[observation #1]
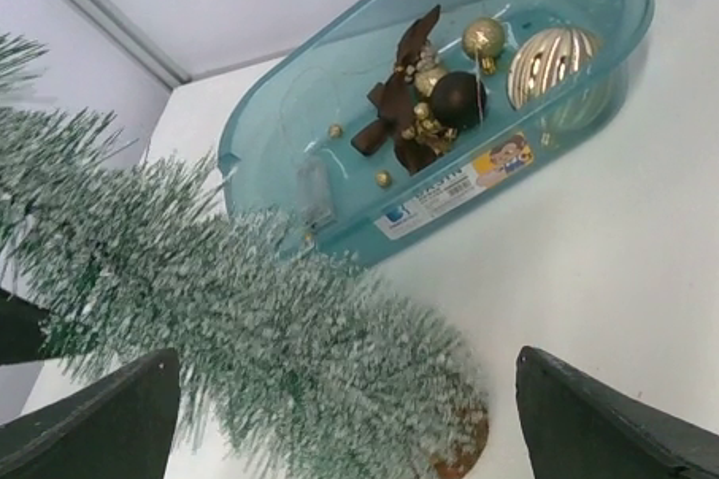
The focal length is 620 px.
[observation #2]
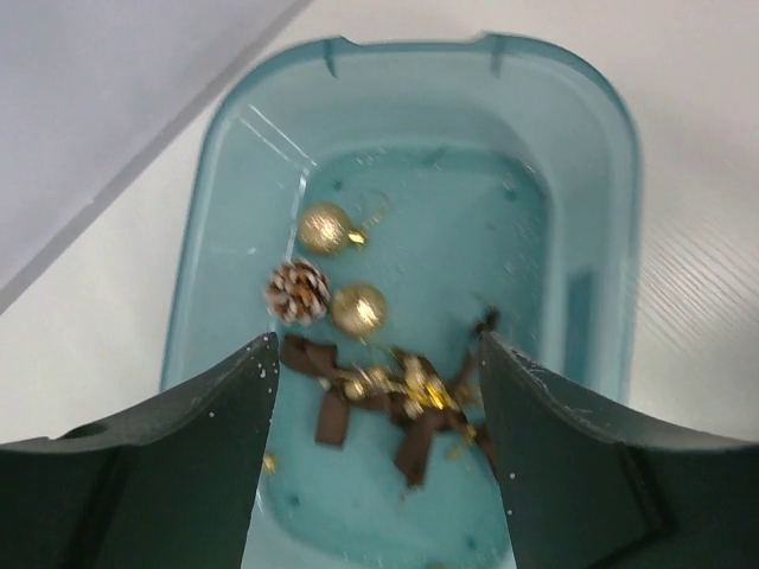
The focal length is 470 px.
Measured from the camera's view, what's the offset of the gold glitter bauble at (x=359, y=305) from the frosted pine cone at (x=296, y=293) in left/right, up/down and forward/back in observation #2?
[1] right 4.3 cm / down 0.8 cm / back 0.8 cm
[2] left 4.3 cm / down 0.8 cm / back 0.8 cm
[1]
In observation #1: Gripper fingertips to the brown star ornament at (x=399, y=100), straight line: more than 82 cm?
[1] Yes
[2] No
[2]
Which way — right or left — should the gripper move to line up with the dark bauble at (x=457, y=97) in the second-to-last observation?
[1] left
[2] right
[2]
